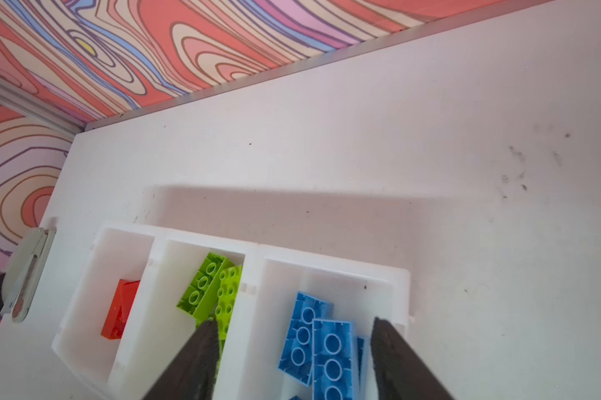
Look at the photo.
The lime green lego at pixel x=199, y=299 is, relative to the gripper in this image, on the left.
As seen in the photo, from the gripper the blue lego at pixel x=310, y=308 is off to the right.
